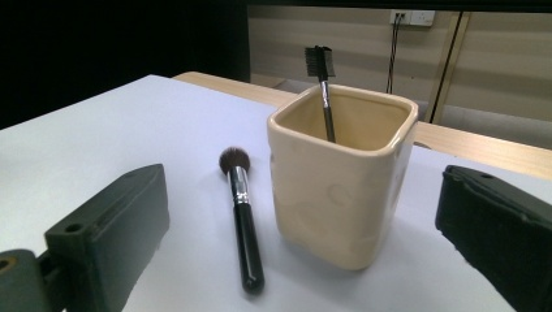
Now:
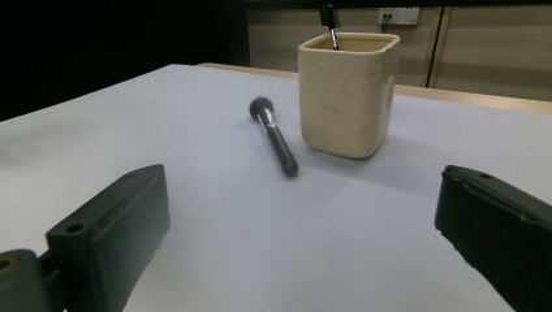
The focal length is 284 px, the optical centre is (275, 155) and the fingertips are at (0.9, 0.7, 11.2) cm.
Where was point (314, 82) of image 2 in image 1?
[289, 172]
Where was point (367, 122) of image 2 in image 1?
[363, 235]
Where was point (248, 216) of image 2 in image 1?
out of view
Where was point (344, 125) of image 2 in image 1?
[330, 233]
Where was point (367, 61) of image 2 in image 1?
[365, 165]
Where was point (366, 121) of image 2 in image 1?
[361, 234]
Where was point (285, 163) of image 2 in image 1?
[247, 277]
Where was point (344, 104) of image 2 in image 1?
[330, 211]
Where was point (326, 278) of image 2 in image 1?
out of view
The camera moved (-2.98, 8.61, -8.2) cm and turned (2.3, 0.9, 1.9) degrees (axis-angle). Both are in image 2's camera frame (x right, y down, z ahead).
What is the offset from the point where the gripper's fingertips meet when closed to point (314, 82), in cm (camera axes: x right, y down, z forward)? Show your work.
Match in image 1: (289, 172)
Lens distortion: small
With the camera's turn undone = (289, 172) rotated by (-2.3, -0.9, -1.9) degrees = (285, 183)
Parallax in y = 183 - 82 = 101 px
Pixels from centre = 183 - 155 = 28 px
Depth = (focal length * move down - pixels from centre * move ahead) / parallax = (284 * 8.61 - 28 * (-8.2)) / 101 = (2445.24 - (-229.6)) / 101 = 2674.84 / 101 = 26.5 cm
Right of the camera = (x - centre x) * depth / focal length = (314 - 275) * 26.5 / 284 = 3.6 cm
Down from the camera = (y - centre y) * depth / focal length = (82 - 155) * 26.5 / 284 = -6.8 cm
Offset = (right, down, depth) - fingertips = (3.6, -6.8, 26.5) - (0.9, 0.7, 11.2) = (2.7, -7.5, 15.3) cm
Is that point where the fingertips would close? no
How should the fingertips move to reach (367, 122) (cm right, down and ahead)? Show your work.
Match in image 1: (363, 235)
Lens distortion: small
With the camera's turn undone = (363, 235) rotated by (-2.3, -0.9, -1.9) degrees = (362, 244)
Parallax in y = 244 - 122 = 122 px
Pixels from centre = 244 - 155 = 89 px
Depth = (focal length * move down - pixels from centre * move ahead) / parallax = (284 * 8.61 - 89 * (-8.2)) / 122 = (2445.24 - (-729.8)) / 122 = 3175.04 / 122 = 26.0 cm
Right of the camera = (x - centre x) * depth / focal length = (367 - 275) * 26.0 / 284 = 8.4 cm
Down from the camera = (y - centre y) * depth / focal length = (122 - 155) * 26.0 / 284 = -3.0 cm
Offset = (right, down, depth) - fingertips = (8.4, -3.0, 26.0) - (0.9, 0.7, 11.2) = (7.5, -3.7, 14.8) cm
Is that point where the fingertips would close? no
